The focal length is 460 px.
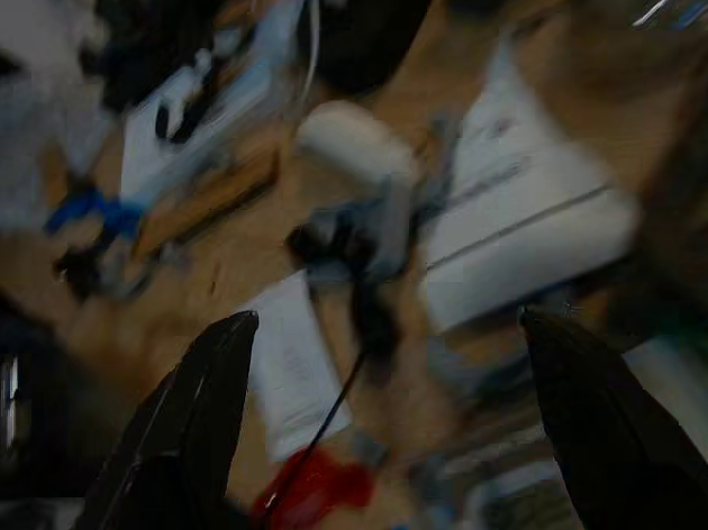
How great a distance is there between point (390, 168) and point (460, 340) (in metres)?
0.086

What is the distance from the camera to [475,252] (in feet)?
0.564

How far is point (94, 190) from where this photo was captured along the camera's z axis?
43.8 centimetres

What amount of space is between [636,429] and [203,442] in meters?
0.066

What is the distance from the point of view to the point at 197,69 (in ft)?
1.280

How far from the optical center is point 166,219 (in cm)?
35.2

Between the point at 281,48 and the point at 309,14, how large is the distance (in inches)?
1.40

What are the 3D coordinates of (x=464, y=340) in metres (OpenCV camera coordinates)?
(0.043, 0.029, 0.177)

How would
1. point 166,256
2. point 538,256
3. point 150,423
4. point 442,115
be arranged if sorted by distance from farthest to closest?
point 166,256 → point 442,115 → point 538,256 → point 150,423

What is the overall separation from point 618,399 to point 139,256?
349 millimetres

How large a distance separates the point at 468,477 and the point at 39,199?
52.3cm

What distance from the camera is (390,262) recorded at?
0.668 feet

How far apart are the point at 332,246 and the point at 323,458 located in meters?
0.098

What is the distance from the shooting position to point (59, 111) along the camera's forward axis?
0.496 metres

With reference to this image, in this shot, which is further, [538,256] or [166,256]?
[166,256]

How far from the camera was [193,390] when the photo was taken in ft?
0.244

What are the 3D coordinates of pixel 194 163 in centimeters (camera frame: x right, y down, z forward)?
(-12.4, -8.0, 35.6)

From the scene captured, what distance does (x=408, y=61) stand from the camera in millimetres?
269

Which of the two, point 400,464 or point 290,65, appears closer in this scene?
point 400,464

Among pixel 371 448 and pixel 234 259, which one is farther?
pixel 234 259

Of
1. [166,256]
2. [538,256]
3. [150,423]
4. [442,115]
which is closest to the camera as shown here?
[150,423]

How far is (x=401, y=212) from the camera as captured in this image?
20.4 cm

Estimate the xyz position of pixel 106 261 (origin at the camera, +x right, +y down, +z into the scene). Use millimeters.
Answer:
(-204, -3, 376)
